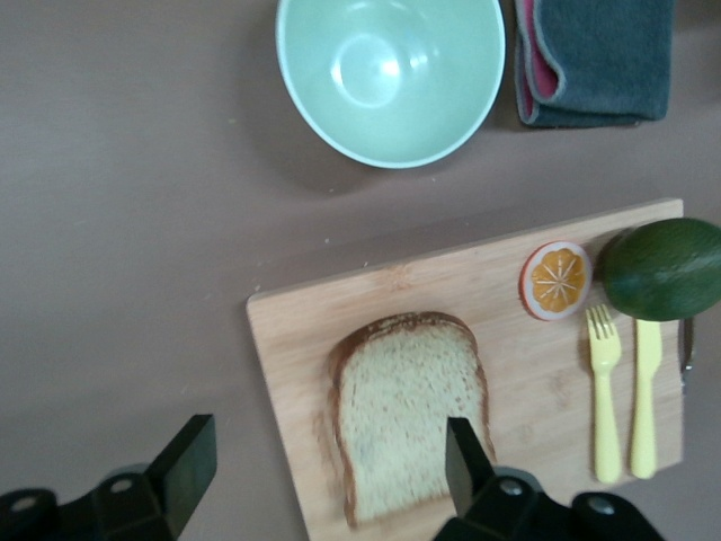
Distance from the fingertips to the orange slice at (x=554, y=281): 0.217 m.
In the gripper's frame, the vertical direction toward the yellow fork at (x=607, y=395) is down.
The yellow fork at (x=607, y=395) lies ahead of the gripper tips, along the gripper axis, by 0.174 m.
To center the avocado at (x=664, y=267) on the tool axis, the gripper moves 0.201 m right and 0.050 m up.
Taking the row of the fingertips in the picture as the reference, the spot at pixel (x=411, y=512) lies below it.
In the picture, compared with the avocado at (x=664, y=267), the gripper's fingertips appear lower.
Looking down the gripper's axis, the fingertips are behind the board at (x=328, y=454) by 0.135 m.
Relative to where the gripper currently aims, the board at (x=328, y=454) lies 0.013 m left and 0.086 m down.
